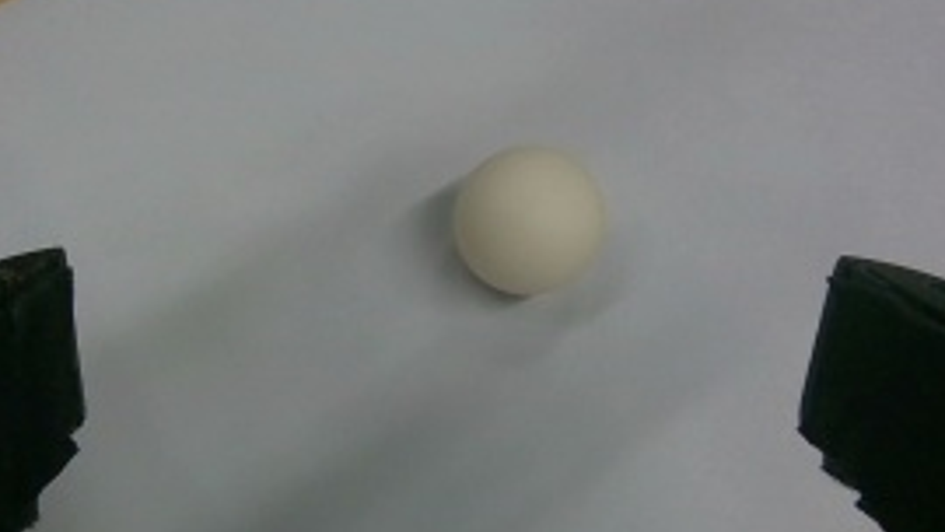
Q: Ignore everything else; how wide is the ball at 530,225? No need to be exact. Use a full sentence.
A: The breadth of the ball at 530,225 is about 4 cm.
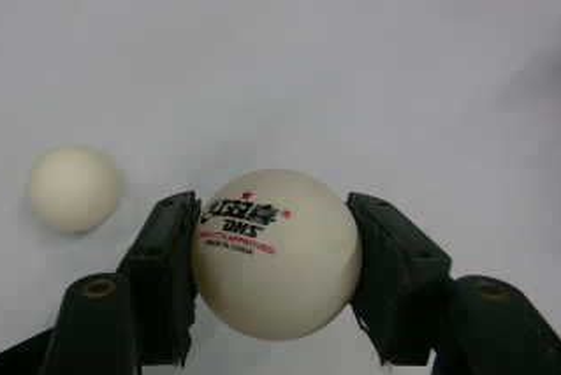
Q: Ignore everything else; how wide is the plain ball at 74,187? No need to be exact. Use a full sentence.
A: The breadth of the plain ball at 74,187 is about 4 cm.
